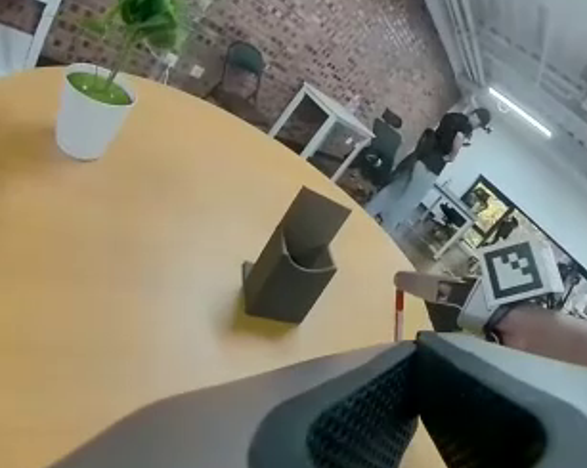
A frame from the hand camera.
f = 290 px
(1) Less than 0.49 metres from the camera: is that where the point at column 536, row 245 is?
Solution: yes
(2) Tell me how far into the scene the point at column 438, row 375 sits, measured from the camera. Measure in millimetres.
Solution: Roughly 84 millimetres.
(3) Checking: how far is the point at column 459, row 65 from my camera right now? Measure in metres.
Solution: 3.504 metres or so.
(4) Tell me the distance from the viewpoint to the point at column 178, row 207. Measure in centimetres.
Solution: About 44.2 centimetres from the camera.
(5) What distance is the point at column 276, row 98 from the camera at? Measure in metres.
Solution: Approximately 2.616 metres.
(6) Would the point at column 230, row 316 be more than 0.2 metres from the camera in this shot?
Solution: yes
